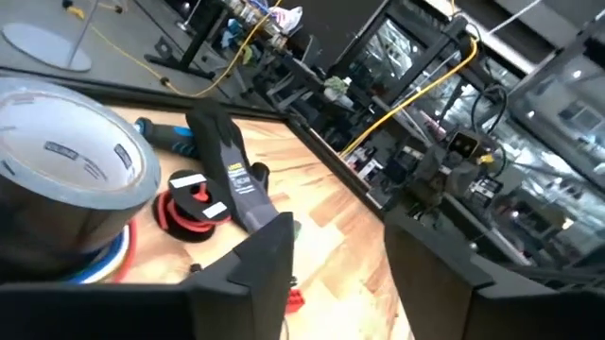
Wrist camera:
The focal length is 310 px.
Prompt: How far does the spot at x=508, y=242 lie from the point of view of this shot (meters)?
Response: 1.01 m

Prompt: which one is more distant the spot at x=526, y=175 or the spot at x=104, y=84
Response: The spot at x=526, y=175

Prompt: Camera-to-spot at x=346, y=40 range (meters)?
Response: 3.47 m

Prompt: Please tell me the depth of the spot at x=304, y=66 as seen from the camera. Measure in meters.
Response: 2.25 m

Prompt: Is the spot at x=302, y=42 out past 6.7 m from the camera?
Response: No

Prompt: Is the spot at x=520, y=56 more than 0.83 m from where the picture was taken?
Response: Yes

